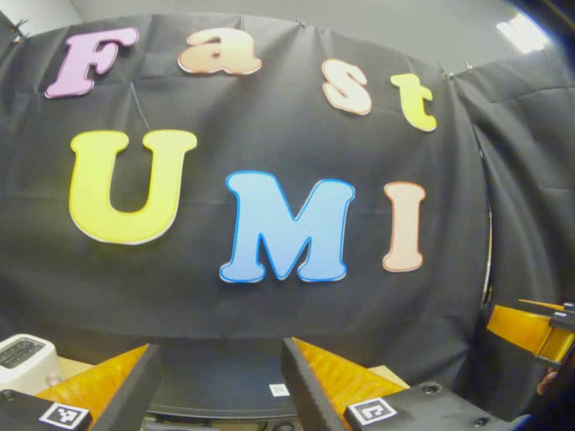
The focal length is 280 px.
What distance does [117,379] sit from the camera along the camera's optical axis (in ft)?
0.263

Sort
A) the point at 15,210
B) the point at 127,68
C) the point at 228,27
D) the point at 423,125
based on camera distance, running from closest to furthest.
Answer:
1. the point at 15,210
2. the point at 127,68
3. the point at 228,27
4. the point at 423,125

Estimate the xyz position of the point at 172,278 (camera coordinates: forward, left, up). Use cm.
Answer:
(62.9, 28.7, -18.5)

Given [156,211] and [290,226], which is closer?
[156,211]

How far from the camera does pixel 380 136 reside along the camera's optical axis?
2.727 ft

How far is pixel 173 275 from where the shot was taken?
63.0 cm

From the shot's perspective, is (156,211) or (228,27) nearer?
(156,211)

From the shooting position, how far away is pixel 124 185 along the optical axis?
60.6 cm

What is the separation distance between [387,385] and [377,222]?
755 millimetres

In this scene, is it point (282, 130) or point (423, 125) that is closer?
point (282, 130)

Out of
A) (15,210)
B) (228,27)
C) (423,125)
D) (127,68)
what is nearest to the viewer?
(15,210)

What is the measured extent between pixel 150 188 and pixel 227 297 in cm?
38.2

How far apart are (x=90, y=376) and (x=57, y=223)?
69.7 centimetres

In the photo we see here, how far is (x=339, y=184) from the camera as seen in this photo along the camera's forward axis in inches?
30.21

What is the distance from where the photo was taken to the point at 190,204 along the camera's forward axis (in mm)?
652

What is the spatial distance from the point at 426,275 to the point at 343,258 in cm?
37.3

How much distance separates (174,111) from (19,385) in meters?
0.854

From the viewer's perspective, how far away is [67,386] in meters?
0.061

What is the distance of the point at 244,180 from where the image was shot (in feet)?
2.266

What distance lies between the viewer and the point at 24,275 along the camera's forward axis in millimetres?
481

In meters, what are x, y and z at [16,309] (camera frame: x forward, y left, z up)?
(0.463, 0.806, -0.338)

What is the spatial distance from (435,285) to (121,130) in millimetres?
1187

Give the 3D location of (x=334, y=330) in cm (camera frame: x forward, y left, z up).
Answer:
(75.7, -16.4, -39.1)
